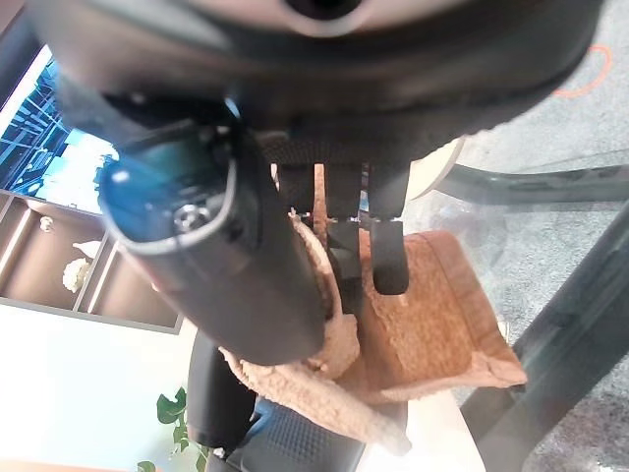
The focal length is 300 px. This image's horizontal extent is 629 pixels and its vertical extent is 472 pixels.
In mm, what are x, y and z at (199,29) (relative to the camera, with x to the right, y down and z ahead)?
(-16, -30, 41)

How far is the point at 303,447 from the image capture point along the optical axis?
175 mm

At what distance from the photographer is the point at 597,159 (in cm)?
57.7

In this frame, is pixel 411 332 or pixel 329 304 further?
pixel 411 332

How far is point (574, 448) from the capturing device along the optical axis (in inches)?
19.68

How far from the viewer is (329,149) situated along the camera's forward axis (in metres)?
0.072

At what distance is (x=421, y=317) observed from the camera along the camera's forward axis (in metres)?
0.127

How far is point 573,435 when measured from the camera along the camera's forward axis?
50.8 cm

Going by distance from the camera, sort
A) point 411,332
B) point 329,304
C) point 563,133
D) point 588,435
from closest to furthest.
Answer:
point 329,304 < point 411,332 < point 588,435 < point 563,133

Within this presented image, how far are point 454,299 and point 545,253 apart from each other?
66.1 cm

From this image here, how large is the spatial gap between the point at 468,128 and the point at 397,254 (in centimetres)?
6.2

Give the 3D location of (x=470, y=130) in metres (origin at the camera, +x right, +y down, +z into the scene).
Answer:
(0.033, -0.024, 0.063)

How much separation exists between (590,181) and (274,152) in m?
0.749

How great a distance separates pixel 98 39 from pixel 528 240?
816mm

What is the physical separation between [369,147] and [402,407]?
10.1 centimetres

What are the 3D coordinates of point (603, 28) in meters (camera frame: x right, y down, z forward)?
(0.618, -0.462, 0.615)

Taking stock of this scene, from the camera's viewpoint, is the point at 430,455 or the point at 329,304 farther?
the point at 430,455

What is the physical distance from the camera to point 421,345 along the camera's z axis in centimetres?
12.2

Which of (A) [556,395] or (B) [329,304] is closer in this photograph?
(B) [329,304]

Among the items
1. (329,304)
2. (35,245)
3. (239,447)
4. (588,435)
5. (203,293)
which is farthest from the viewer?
(35,245)

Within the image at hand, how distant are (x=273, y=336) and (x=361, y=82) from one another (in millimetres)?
61

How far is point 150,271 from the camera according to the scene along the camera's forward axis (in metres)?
0.057

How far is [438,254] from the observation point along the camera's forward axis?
14.3 cm
